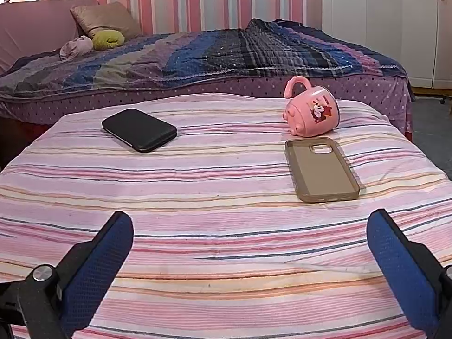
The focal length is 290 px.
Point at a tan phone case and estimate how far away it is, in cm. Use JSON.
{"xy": [320, 170], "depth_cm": 36.7}
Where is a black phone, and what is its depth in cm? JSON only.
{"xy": [139, 130], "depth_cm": 47.5}
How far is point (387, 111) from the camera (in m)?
1.031
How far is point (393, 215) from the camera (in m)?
0.275
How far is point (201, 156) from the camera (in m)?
0.420
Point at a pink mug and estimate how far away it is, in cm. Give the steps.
Location: (311, 112)
Opposite edges: (285, 107), (338, 107)
Size in the image = 338 - 285 = 53 px
Real size ≈ 8.5 cm
Distance from the camera = focal length · real size / size in the image = 290 · 8.5 / 53 = 46.5 cm
